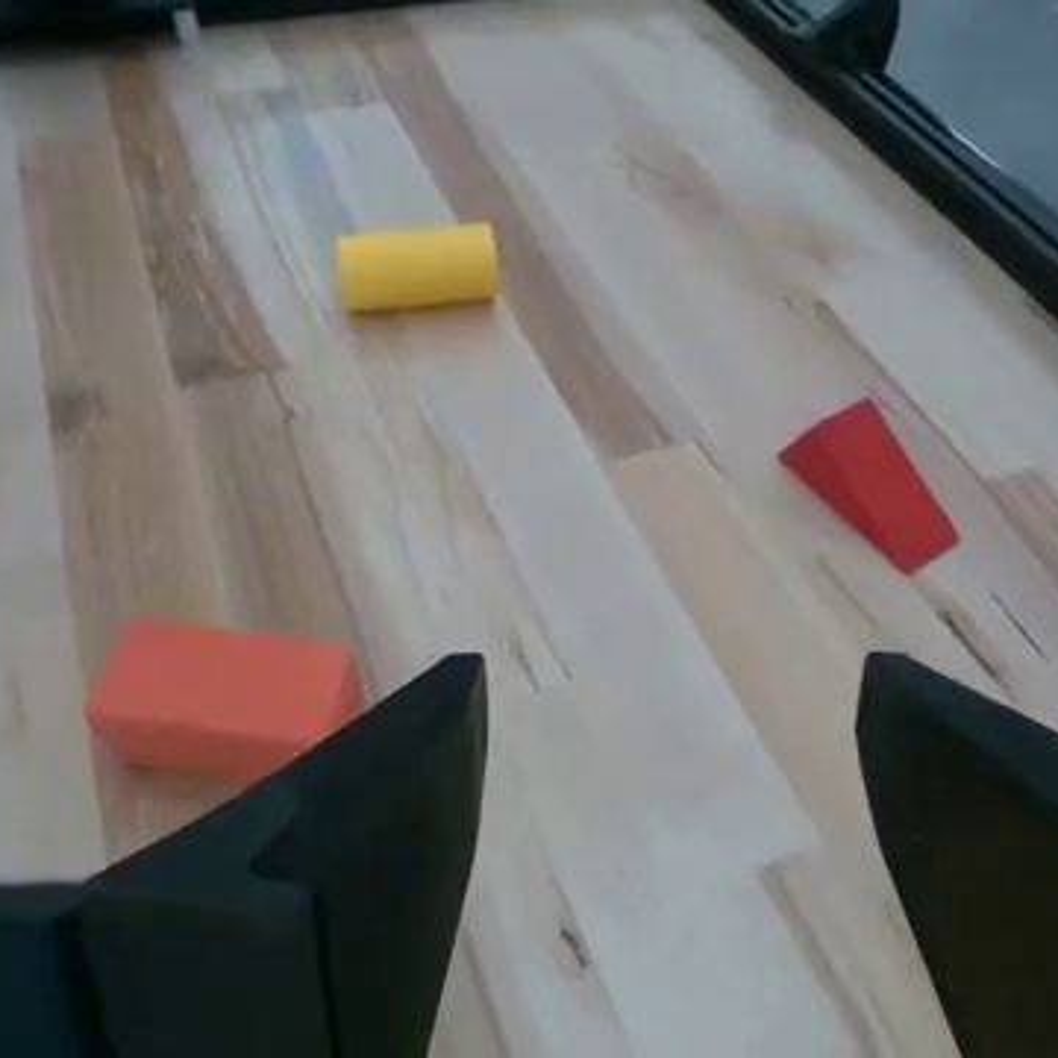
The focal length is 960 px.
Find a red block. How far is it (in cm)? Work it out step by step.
Pixel: (847, 456)
Edges: (821, 421), (919, 568)
Size in pixels = √((919 - 821)² + (568 - 421)²) = 177 px
Physical size ≈ 6.0 cm
Depth = focal length · physical size / size in pixels = 960 · 6.0 / 177 = 32.5 cm
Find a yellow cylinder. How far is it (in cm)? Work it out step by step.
Pixel: (430, 265)
Edges: (340, 274), (498, 261)
Size in pixels = √((498 - 340)² + (274 - 261)²) = 159 px
Physical size ≈ 6.1 cm
Depth = focal length · physical size / size in pixels = 960 · 6.1 / 159 = 36.8 cm
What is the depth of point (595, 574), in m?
0.31
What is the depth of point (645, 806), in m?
0.26
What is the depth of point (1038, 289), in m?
0.42
